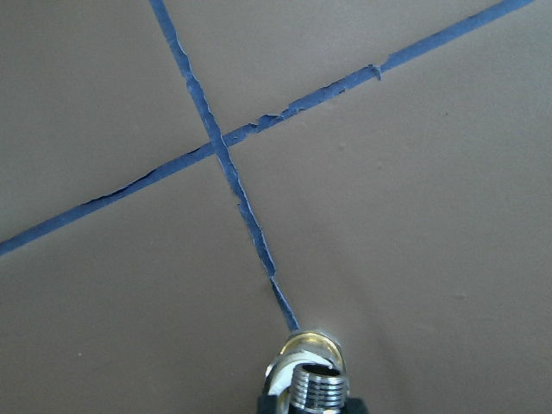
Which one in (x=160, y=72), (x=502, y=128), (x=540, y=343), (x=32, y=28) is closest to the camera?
(x=540, y=343)

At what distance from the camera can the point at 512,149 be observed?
266mm

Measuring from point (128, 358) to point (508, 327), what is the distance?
0.26 metres

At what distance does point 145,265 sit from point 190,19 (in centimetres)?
19.5

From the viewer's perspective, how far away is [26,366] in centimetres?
29.8

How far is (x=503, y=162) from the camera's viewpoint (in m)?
0.27

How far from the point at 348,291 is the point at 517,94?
0.579 feet

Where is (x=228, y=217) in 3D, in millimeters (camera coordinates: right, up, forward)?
(-35, -9, 289)

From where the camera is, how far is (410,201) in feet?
0.89

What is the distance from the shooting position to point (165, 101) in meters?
0.31

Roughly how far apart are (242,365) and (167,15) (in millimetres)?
273

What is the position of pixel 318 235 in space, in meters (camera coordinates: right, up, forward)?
(0.029, -0.020, 0.278)

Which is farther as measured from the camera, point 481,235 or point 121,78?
point 121,78

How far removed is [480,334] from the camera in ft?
0.83

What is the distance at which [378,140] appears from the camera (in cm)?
28.0

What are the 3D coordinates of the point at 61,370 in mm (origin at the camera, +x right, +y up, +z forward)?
(-159, -121, 293)

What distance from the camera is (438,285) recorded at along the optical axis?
10.30 inches

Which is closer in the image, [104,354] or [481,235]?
[481,235]

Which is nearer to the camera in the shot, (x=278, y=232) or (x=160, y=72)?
(x=278, y=232)

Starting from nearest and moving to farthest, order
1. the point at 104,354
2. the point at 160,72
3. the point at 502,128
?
the point at 502,128 → the point at 104,354 → the point at 160,72

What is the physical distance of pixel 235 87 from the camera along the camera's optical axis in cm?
30.2

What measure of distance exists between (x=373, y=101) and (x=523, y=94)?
99mm

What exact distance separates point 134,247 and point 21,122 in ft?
0.48
